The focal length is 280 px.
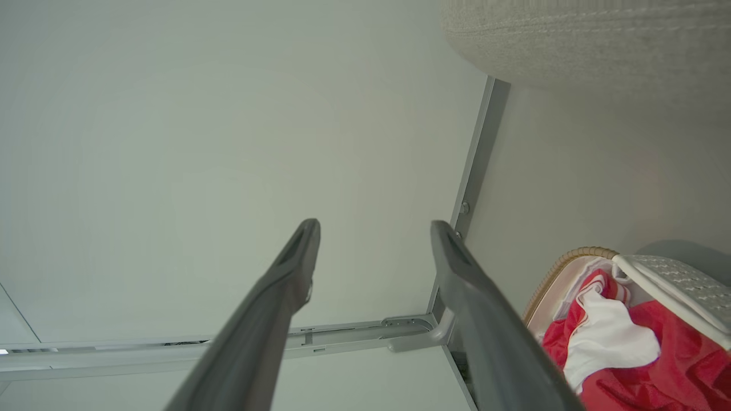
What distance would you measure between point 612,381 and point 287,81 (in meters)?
0.671

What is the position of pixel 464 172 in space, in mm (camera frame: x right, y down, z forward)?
(259, -83, 731)

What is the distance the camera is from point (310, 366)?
73.8 centimetres

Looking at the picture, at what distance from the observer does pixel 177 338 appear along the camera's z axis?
796mm

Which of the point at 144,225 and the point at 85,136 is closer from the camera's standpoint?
the point at 85,136

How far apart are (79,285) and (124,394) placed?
11.18 inches

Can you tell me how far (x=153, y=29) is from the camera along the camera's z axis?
477mm

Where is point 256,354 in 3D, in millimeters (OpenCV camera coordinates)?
(-25, 34, 62)

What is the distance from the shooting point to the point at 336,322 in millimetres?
900

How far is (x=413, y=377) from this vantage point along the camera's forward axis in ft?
2.423

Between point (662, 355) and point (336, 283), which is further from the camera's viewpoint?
point (336, 283)

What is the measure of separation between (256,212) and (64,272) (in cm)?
47.5

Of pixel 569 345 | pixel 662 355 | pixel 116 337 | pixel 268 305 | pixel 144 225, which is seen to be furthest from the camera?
pixel 116 337

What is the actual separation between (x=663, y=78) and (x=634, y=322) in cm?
29.9

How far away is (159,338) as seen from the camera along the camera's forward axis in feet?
2.562

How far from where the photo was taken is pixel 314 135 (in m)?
0.620

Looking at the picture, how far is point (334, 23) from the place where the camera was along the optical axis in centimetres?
53.0

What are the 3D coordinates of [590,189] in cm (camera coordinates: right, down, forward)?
(38.6, -2.6, 47.1)

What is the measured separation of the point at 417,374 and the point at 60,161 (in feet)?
3.121

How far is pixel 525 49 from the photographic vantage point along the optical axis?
0.687 ft

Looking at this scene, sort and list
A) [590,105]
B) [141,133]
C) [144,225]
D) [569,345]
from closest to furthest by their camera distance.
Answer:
[569,345], [590,105], [141,133], [144,225]

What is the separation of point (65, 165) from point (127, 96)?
19.9cm

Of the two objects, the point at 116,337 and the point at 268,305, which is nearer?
the point at 268,305
